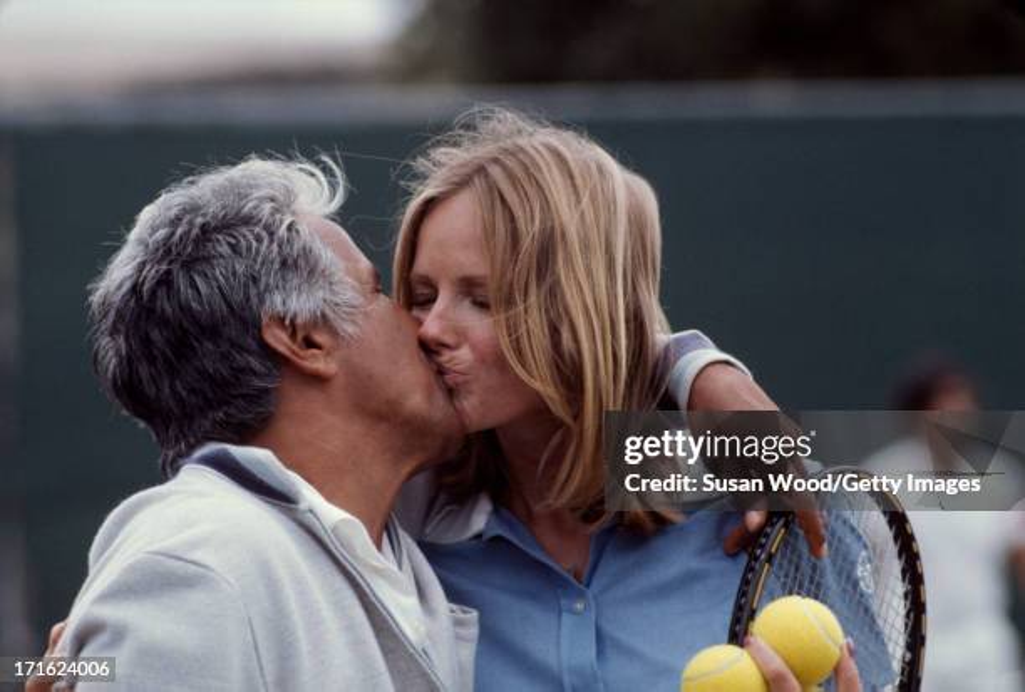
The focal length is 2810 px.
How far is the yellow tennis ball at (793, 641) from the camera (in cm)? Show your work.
Edge pixels: (766, 604), (832, 673)
True size ≈ 13.4 cm
Apparent size = √((832 - 766)² + (673 - 604)²) = 95 px
Distance = focal length × true size / apparent size = 2810 × 13.4 / 95 = 396.4 cm
